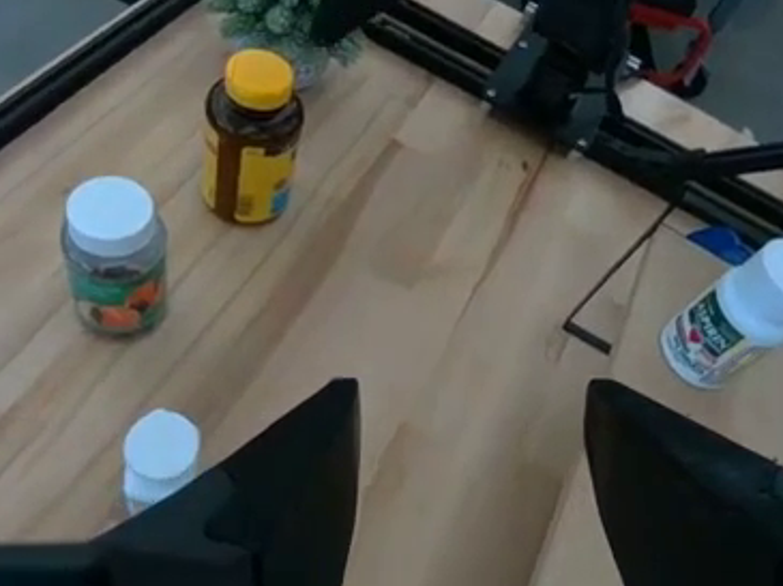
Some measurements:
Operator: To have a horizontal scan of the image reach the amber yellow-capped bottle at (252, 97) only after the white-capped bottle at (747, 316), should it begin at the left or right edge?
Robot: Right
Operator: If every pixel's y is replaced by the image height minus y, which side of the white-capped bottle at (747, 316) does the amber yellow-capped bottle at (252, 97) land on, right or left?
Robot: Left
Operator: In a Cartesian frame with y pointing up over the image, would subtracting the y of the amber yellow-capped bottle at (252, 97) from the y of the white-capped bottle at (747, 316) give a positive or negative number?
Robot: Negative
